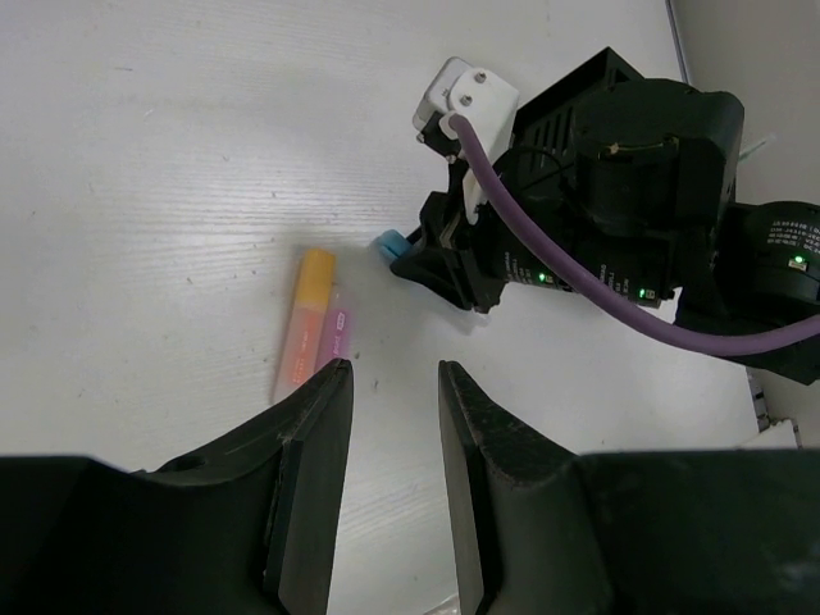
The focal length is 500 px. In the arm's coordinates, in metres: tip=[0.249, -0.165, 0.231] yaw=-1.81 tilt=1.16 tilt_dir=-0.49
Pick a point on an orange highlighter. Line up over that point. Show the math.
Orange highlighter: pixel (314, 282)
Going straight down, the gripper lands at: (240, 397)
Offset right in the picture ≈ 0.043 m
Offset up in the picture ≈ 0.082 m
Picture right, in the arm's axes = (cos(yaw), sin(yaw)) = (cos(-1.81), sin(-1.81)) = (-0.237, -0.972)
Picture up, in the arm's axes = (-sin(yaw), cos(yaw)) = (0.972, -0.237)
Move = offset right * picture right + offset up * picture up = 0.043 * (-0.237, -0.972) + 0.082 * (0.972, -0.237) = (0.070, -0.061) m
Target = tip + move = (0.249, -0.165) + (0.070, -0.061) = (0.319, -0.226) m
Distance to move = sqrt(0.070^2 + (-0.061)^2) = 0.093 m
Lined up already (within 0.02 m)? 0.093 >= 0.02, so no
